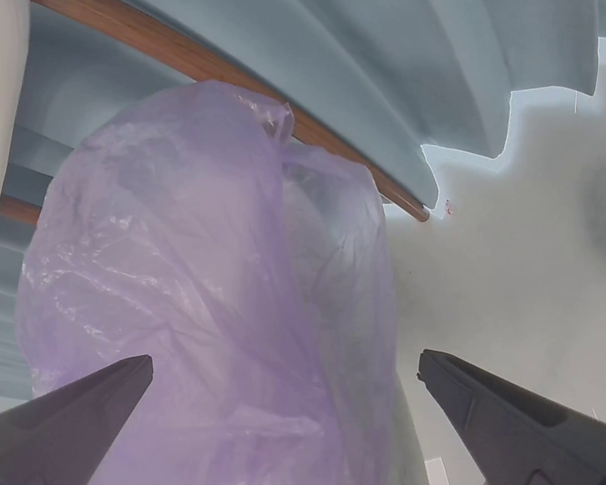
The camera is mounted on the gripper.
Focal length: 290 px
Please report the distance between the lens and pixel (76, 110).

I'd say 24 cm.

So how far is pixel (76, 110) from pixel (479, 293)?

Around 63 cm, point to point.

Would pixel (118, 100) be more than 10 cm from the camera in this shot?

yes

